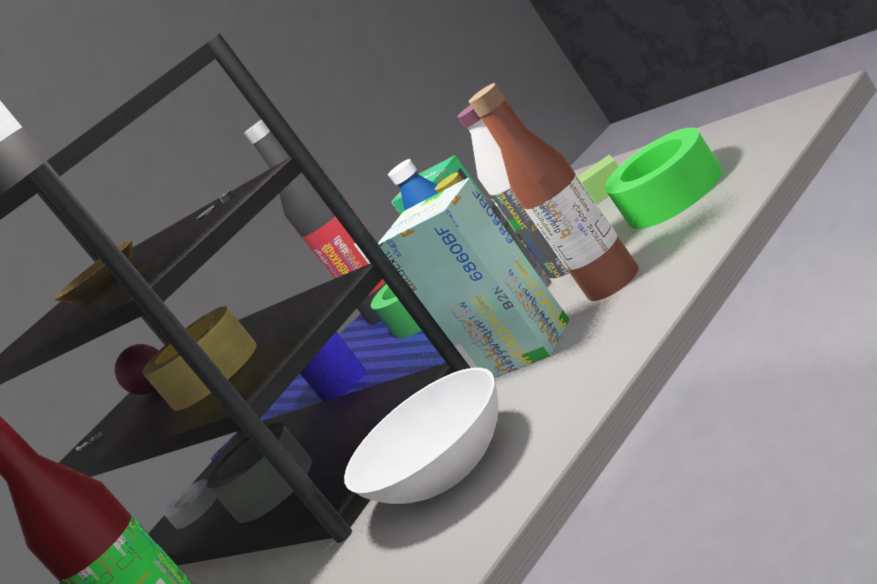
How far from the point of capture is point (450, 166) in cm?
147.0

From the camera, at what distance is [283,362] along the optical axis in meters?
1.084

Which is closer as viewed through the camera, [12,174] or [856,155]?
[12,174]

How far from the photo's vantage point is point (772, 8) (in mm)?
4154

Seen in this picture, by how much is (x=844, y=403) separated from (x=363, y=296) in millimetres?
1424

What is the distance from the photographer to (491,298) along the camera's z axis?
111.0 centimetres

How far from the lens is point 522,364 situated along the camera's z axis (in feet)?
3.741

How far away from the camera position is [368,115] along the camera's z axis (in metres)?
4.368

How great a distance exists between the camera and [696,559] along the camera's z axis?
7.085 feet

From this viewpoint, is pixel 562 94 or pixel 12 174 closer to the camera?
pixel 12 174

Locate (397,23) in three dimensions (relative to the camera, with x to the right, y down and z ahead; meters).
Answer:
(-0.154, -1.020, 4.491)

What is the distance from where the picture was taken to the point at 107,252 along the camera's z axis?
3.194 feet

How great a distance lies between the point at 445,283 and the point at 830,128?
0.424 m

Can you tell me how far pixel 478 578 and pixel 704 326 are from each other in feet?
1.058

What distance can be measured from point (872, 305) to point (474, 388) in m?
1.690

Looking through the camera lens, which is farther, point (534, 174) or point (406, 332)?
point (406, 332)

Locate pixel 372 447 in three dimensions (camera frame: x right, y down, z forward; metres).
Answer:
(-0.061, 0.144, 1.094)

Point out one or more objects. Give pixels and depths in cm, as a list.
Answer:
- ball [133,369]: 129.3 cm
- bottle [557,202]: 112.3 cm
